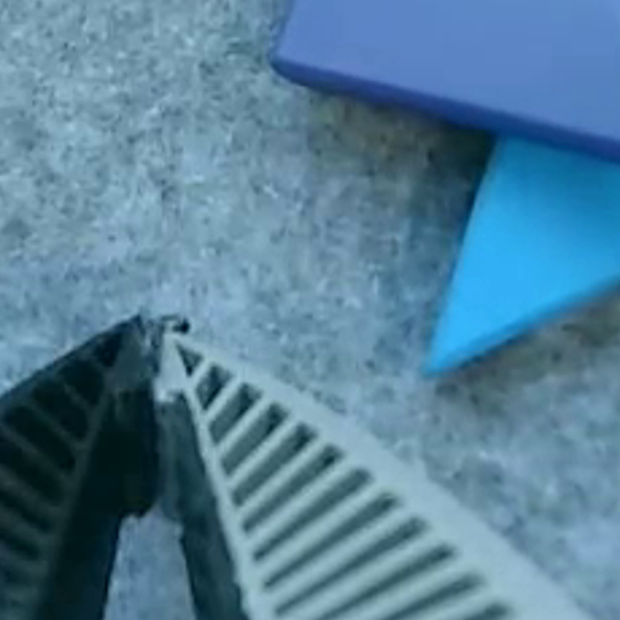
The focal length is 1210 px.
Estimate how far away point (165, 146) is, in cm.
13.8
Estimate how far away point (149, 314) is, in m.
0.137
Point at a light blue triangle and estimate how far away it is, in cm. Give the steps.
Pixel: (564, 225)
Edge pixels: (503, 138), (584, 299)
Size in the image = √((584 - 503)² + (299 - 138)²) = 180 px
Actual size ≈ 1.8 cm
Depth = focal length · actual size / size in the image = 1210 · 1.8 / 180 = 12.1 cm
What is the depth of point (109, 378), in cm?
11.8
